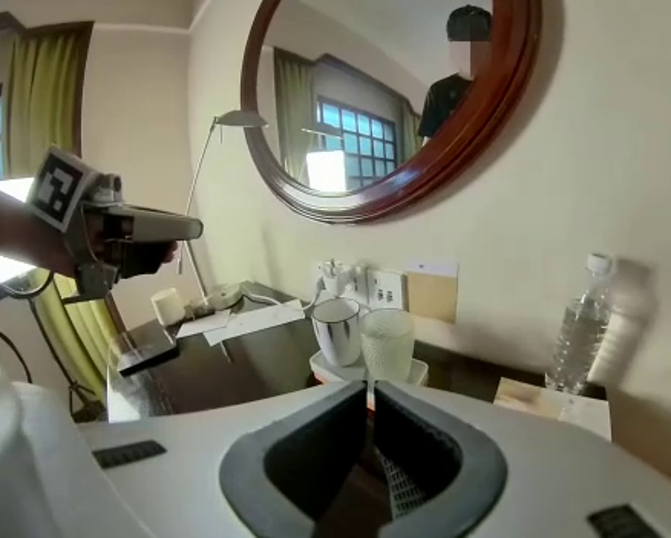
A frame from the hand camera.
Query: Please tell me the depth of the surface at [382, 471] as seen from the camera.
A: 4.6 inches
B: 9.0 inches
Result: B
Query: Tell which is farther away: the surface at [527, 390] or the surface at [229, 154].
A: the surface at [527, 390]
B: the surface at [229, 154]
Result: B
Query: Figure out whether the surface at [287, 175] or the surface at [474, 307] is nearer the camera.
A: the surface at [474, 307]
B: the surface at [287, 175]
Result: A
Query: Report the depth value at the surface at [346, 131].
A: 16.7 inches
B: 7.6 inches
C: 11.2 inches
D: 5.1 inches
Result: A
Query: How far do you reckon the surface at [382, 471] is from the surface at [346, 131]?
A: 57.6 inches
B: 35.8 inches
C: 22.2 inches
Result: C
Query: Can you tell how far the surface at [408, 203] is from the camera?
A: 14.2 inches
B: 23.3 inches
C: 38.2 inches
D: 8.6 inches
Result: A
